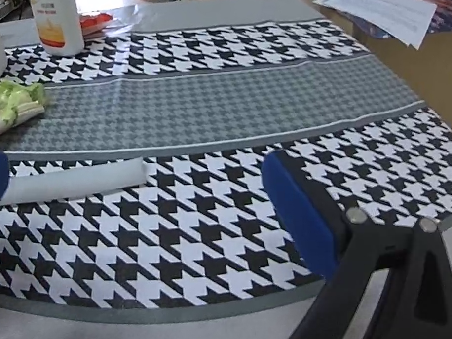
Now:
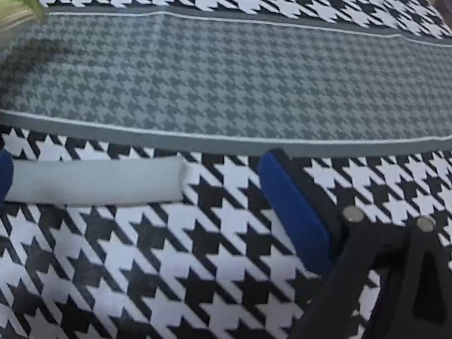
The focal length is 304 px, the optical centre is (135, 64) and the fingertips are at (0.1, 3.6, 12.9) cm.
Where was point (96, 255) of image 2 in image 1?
[92, 226]
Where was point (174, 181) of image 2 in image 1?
[140, 173]
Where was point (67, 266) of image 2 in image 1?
[73, 236]
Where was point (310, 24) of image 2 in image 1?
[231, 70]
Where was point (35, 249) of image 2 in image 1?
[48, 230]
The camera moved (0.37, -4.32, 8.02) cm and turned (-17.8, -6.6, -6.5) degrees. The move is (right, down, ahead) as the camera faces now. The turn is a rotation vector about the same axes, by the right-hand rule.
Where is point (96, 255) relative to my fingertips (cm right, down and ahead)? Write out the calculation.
In image 1: (92, 226)
Lens distortion: large, but it has little effect on this depth
With the camera's turn undone = (92, 226) rotated by (17.8, 6.6, 6.5) degrees = (119, 115)
Parallax in y = 115 - 255 = -140 px
Pixels from centre = 115 - 64 = 51 px
Depth = (focal length * move down - pixels from centre * move ahead) / parallax = (304 * (-4.32) - 51 * 8.02) / (-140) = (-1313.28 - 409.02) / (-140) = -1722.3 / (-140) = 12.3 cm
Right of the camera ~ -1.9 cm
Down from the camera ~ 9.1 cm
From the fingertips = (right, down, depth) - fingertips = (-1.9, 9.1, 12.3) - (0.1, 3.6, 12.9) = (-2.0, 5.5, -0.6) cm
Between the fingers? no
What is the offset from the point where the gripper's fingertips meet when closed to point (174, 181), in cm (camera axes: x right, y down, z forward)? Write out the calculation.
In image 1: (140, 173)
Lens distortion: small
With the camera's turn undone = (140, 173) rotated by (17.8, 6.6, 6.5) degrees = (168, 76)
Parallax in y = 76 - 181 = -105 px
Pixels from centre = 76 - 64 = 12 px
Depth = (focal length * move down - pixels from centre * move ahead) / parallax = (304 * (-4.32) - 12 * 8.02) / (-105) = (-1313.28 - 96.24) / (-105) = -1409.52 / (-105) = 13.4 cm
Right of the camera ~ 1.8 cm
Down from the camera ~ 5.5 cm
From the fingertips = (right, down, depth) - fingertips = (1.8, 5.5, 13.4) - (0.1, 3.6, 12.9) = (1.7, 1.9, 0.5) cm
Between the fingers? no
